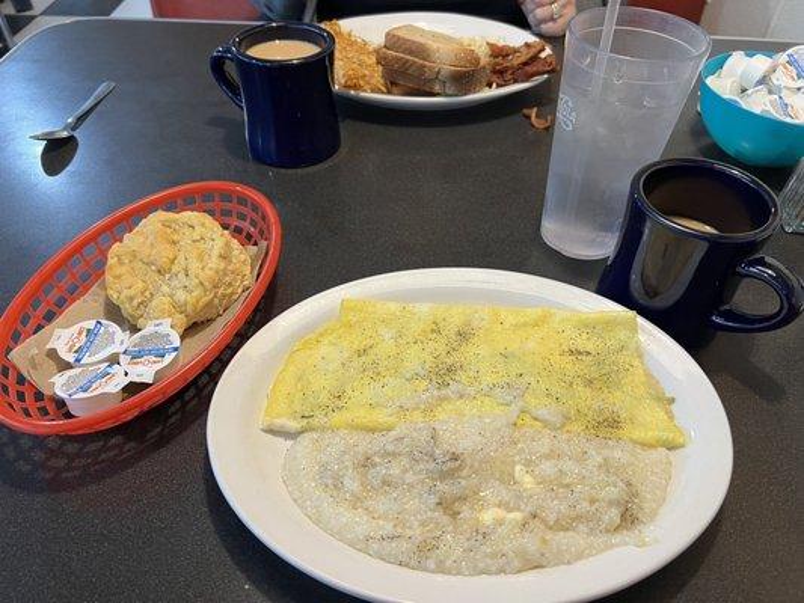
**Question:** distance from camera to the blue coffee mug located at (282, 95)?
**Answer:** 63.6 cm

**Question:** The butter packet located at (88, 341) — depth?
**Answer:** 51.2 cm

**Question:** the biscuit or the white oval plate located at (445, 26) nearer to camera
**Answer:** The biscuit

